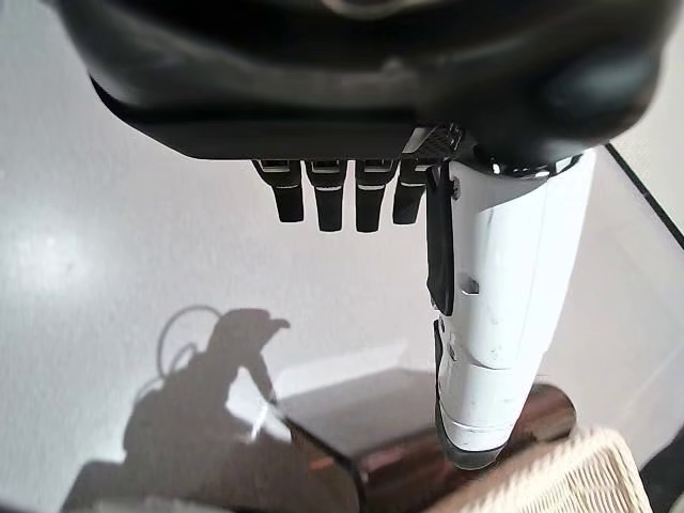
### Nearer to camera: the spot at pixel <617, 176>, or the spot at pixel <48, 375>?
spot at pixel <48, 375>

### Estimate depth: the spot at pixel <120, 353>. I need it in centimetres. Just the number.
53.7

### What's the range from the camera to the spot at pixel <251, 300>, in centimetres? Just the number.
64.3

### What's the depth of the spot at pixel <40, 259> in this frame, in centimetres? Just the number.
54.0

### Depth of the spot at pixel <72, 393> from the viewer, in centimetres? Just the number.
49.7

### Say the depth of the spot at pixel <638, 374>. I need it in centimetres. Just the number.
101.4

